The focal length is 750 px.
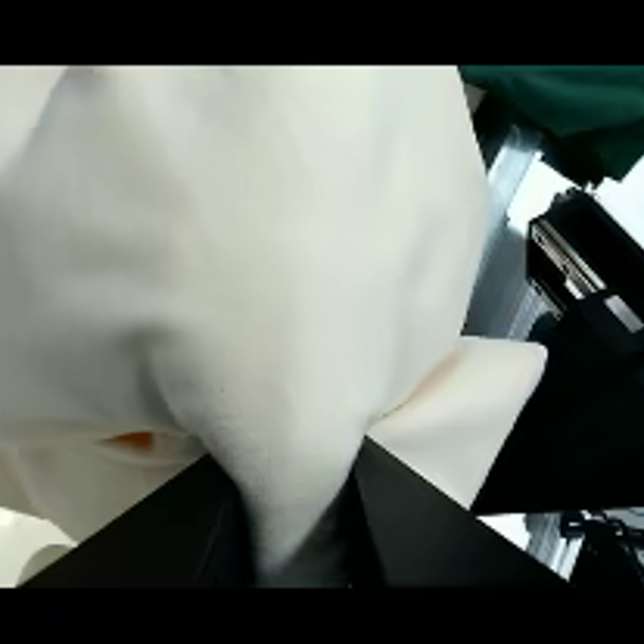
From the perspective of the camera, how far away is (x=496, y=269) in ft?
2.089

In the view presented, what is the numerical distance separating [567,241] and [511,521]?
0.235 m

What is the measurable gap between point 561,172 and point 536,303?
14.0 centimetres

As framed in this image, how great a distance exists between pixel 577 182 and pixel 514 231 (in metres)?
0.101

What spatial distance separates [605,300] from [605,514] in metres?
0.196

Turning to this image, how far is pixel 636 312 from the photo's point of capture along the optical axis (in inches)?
22.68

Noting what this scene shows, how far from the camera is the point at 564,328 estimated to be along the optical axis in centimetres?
60.0

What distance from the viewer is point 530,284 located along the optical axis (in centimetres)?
65.0

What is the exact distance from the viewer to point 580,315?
1.939 feet

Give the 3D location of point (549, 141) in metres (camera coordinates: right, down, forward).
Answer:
(0.204, -0.163, 0.685)

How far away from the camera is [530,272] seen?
2.138 feet

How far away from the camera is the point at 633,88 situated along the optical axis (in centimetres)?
67.6

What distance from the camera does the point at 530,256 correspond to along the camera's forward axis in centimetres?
65.0

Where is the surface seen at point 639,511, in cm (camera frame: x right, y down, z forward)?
(27.0, 16.2, 64.4)

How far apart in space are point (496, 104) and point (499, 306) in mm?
173

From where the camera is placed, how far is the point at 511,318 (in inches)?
24.89

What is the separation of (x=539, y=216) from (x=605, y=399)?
16.9 centimetres

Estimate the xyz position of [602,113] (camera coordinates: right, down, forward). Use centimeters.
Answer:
(24.3, -18.1, 66.3)
